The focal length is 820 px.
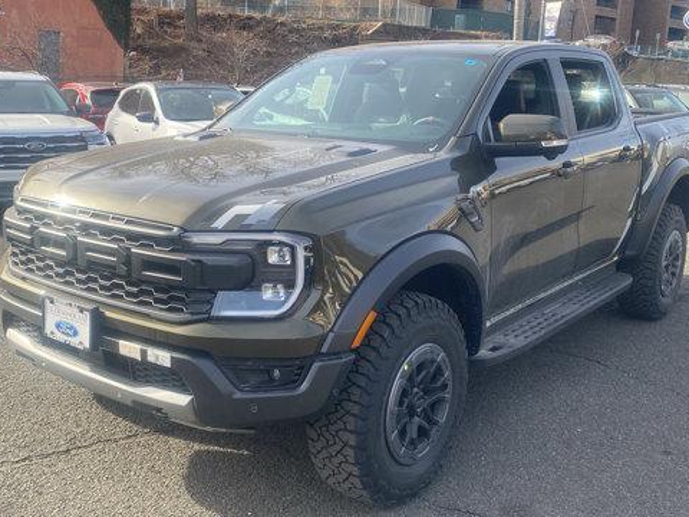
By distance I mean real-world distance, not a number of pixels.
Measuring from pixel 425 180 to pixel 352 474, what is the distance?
4.17 ft

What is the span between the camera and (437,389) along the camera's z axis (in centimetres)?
355

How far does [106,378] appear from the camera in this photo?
3.19 metres

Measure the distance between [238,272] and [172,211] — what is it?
35cm

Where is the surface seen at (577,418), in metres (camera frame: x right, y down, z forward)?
(1.22, 0.84, 4.33)

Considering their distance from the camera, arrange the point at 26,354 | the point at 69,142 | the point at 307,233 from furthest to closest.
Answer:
1. the point at 69,142
2. the point at 26,354
3. the point at 307,233

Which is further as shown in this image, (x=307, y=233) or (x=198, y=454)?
(x=198, y=454)

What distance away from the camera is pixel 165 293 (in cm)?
304

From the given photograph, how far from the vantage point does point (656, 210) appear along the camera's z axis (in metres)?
5.67

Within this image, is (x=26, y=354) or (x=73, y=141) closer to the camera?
(x=26, y=354)

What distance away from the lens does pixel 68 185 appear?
11.2ft

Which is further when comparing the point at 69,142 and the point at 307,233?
the point at 69,142

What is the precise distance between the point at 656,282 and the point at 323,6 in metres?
46.2

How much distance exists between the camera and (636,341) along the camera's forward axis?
18.6 ft

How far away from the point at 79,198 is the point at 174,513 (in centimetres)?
133

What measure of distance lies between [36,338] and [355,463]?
1.52m

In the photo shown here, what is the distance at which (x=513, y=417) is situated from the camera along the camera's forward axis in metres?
4.31

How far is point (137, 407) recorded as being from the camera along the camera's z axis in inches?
122

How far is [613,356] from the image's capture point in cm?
533

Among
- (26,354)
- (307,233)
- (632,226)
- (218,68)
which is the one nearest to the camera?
(307,233)

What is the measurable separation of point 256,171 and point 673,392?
9.34 ft

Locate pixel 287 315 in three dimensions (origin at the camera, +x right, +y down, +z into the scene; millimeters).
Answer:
(-205, 205, 2957)

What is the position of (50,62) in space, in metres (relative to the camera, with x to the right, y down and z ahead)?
(-10.25, -6.84, 28.40)
